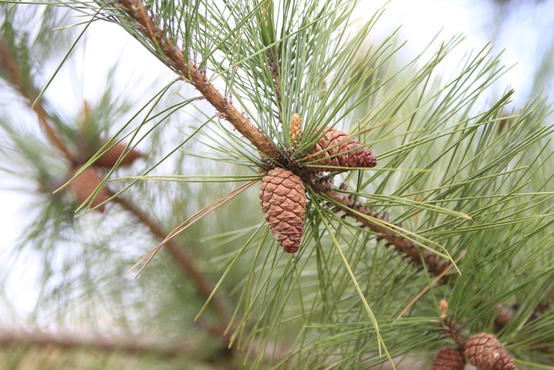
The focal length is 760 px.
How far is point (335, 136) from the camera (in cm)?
49.2
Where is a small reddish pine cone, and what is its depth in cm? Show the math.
Pixel: (284, 206)
Endpoints: (277, 167), (291, 252)
Apparent size = √((291 − 277)² + (252 − 167)²) = 86 px
Real size ≈ 5.4 cm
Depth = focal length × real size ÷ apparent size = 760 × 5.4 ÷ 86 = 47.7 cm
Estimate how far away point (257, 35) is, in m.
0.529
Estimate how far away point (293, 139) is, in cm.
49.1
